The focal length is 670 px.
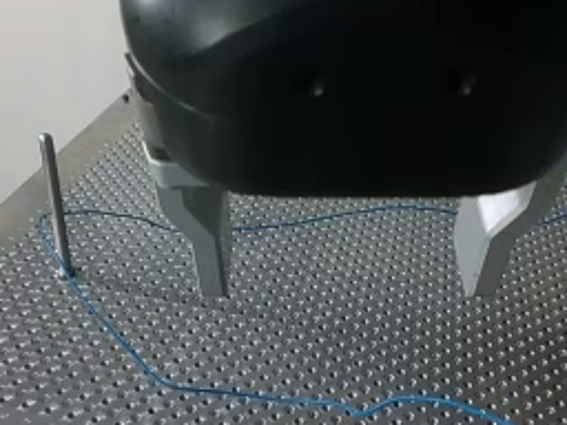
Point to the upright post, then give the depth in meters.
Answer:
(56, 204), 0.649 meters

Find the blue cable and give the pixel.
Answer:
[264,395]

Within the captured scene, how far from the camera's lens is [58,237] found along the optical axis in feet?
2.19

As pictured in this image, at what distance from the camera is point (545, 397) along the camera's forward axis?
0.59 meters

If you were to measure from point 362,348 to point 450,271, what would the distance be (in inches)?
6.79

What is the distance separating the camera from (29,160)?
1816 mm

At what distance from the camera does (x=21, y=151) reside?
1.81m

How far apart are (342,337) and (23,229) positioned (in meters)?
0.38

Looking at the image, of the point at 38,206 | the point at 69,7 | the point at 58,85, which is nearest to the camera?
the point at 38,206

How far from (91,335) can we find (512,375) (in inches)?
15.39

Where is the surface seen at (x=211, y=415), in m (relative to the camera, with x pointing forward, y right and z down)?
(0.551, -0.060, 0.168)

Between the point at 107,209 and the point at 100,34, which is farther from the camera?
the point at 100,34

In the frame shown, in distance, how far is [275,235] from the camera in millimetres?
780

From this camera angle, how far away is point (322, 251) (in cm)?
76.1

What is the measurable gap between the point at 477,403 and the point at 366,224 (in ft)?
0.95

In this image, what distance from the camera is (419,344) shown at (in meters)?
0.64

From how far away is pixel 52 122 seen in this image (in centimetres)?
173.5

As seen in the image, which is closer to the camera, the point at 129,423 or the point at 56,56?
the point at 129,423

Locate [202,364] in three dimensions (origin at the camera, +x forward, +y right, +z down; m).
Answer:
(0.599, -0.073, 0.136)
